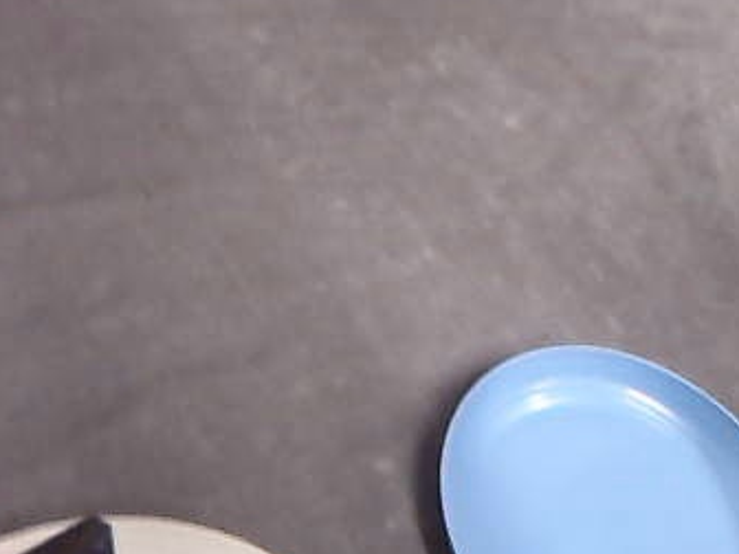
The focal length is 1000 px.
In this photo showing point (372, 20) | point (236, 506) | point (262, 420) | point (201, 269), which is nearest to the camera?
point (236, 506)

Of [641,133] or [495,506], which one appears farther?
[641,133]

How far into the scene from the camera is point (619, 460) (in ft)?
1.67

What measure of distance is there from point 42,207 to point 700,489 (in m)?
0.37

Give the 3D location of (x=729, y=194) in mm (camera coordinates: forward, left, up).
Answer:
(715, -265, 61)

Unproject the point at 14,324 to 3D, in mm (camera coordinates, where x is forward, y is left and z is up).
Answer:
(478, 160, -22)

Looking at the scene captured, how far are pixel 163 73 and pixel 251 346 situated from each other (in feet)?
0.68

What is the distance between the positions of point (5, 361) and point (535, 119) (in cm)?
39.7

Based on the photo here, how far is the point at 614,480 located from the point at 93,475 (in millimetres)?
249

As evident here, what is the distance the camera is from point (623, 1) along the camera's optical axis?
2.822 feet

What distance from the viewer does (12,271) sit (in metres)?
0.50

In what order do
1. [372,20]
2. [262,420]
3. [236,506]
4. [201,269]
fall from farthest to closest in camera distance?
[372,20]
[201,269]
[262,420]
[236,506]

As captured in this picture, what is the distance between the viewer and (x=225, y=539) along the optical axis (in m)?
0.41

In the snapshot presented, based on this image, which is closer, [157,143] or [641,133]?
[157,143]

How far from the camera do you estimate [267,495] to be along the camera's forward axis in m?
0.45

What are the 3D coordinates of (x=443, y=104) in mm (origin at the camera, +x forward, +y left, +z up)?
(684, -50, 118)

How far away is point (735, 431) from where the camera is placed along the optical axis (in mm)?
521

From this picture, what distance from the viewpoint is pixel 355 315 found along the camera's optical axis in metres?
0.54

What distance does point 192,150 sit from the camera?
58.5 centimetres

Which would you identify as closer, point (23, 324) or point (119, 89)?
point (23, 324)

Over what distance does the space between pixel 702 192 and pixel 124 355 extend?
43.2 centimetres

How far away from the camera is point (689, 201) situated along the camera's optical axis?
2.279 ft

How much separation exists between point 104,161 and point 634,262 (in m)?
0.32
